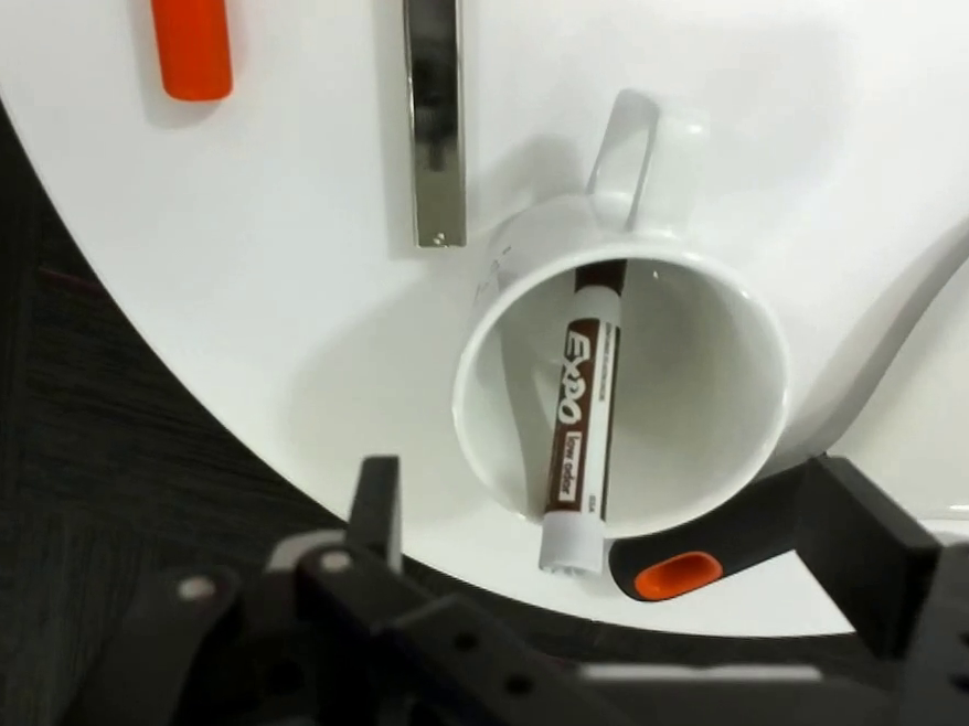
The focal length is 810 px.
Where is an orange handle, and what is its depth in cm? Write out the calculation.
Pixel: (191, 50)
Opposite edges: (157, 53), (230, 46)
Apparent size = √((230 - 157)² + (53 - 46)²) = 73 px
Actual size ≈ 2.2 cm
Distance from the camera = focal length × actual size / apparent size = 810 × 2.2 / 73 = 24.4 cm
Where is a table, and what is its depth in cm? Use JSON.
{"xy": [287, 166], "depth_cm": 27.7}
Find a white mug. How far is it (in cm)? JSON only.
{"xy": [705, 385], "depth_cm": 26.3}
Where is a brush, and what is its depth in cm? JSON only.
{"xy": [757, 527], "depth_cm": 33.0}
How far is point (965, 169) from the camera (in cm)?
28.1
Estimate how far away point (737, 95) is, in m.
0.27
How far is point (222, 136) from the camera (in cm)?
27.2
